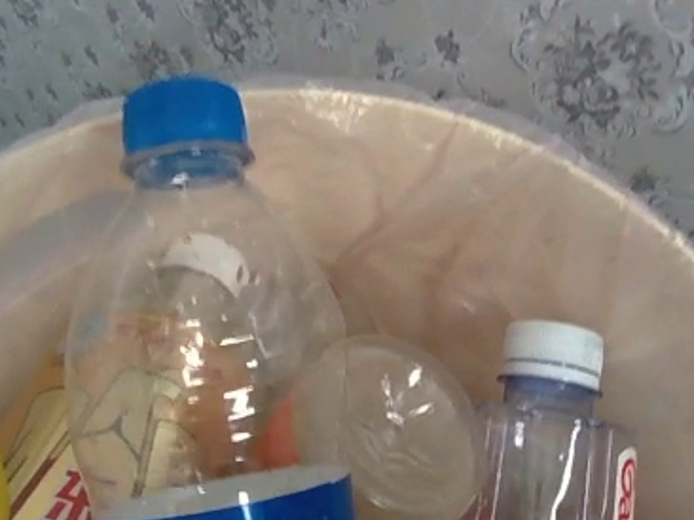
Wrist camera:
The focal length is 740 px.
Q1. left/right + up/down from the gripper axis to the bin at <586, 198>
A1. 6.5 centimetres right, then 2.5 centimetres down

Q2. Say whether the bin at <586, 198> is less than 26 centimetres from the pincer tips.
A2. yes

